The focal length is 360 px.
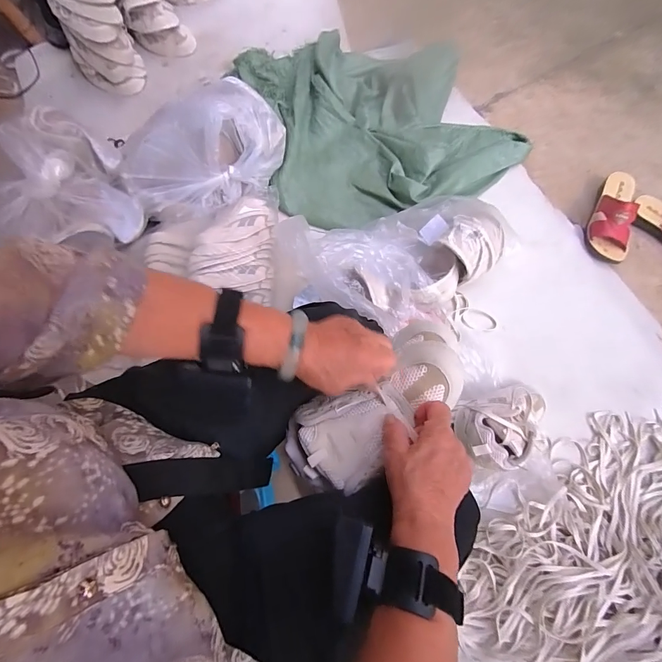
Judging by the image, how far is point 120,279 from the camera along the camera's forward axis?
0.267m

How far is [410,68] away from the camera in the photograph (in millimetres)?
936

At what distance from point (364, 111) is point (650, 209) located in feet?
2.375

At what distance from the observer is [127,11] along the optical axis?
1.060m

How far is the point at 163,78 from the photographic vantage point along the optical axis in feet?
3.619

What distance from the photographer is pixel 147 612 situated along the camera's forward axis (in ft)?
0.649

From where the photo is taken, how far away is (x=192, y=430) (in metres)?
0.357

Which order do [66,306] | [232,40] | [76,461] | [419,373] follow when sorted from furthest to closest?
[232,40] → [419,373] → [66,306] → [76,461]

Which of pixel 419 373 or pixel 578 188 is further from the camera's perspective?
pixel 578 188

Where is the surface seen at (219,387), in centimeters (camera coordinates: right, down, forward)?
(-11.3, 5.7, 36.7)

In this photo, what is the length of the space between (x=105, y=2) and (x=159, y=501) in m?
1.273

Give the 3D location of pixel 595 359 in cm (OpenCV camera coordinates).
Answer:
(57.4, 6.1, 78.6)

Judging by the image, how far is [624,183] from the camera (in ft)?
2.809

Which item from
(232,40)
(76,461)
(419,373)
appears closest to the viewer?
(76,461)

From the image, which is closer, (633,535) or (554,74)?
(633,535)

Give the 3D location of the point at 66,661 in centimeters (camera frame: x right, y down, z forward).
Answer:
(-12.0, 14.9, 16.4)

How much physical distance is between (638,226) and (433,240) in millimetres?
543

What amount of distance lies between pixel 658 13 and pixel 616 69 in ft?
0.928

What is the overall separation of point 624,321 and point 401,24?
1043mm

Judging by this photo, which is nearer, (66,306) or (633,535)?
(66,306)

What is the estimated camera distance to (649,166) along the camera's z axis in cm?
91.1

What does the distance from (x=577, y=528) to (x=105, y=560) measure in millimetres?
783

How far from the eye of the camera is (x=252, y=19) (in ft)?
3.694
